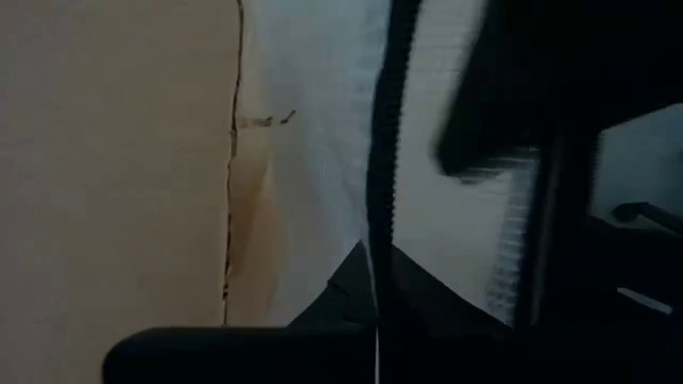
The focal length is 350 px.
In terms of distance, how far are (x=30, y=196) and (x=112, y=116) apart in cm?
4.1

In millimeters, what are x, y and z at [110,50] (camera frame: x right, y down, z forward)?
(-87, -54, 127)

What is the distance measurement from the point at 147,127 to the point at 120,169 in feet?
0.06

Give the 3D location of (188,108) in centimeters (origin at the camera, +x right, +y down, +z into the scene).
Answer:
(-5.9, -3.3, 13.0)

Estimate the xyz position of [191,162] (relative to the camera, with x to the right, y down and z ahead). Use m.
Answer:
(-0.058, -0.013, 0.131)

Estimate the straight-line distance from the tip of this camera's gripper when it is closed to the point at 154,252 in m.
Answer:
0.09

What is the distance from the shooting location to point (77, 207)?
0.415ft

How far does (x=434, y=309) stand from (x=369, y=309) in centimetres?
1.2

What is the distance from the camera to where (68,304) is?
0.13 metres

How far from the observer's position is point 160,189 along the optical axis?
129mm

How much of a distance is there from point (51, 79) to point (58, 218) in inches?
2.01

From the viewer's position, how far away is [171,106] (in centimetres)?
13.0

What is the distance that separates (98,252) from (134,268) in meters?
0.01

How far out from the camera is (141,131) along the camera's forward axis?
12.9 centimetres

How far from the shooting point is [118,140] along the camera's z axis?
5.03 inches

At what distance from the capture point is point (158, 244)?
0.427 feet

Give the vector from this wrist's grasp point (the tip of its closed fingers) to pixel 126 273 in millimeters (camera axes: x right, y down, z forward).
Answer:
(-92, 10, 20)

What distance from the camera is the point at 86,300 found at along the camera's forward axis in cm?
12.9

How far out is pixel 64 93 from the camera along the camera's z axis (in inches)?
4.96
